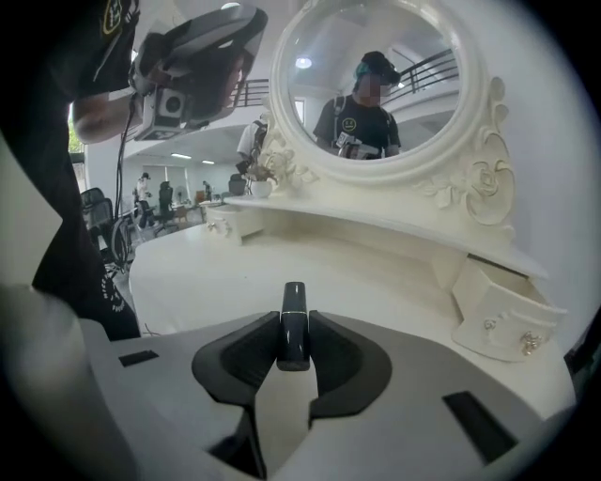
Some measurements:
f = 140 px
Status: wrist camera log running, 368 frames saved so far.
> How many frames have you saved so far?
I have saved 368 frames so far.
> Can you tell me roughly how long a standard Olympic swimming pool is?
An Olympic swimming pool is 50 metres long.
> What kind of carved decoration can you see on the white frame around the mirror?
Roses and leaves
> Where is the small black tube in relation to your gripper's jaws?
The small black tube is between the gripper's two black jaws.
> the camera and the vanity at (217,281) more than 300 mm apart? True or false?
False.
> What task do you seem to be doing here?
I seem to be picking up or putting away a small black tube at a white dressing table.
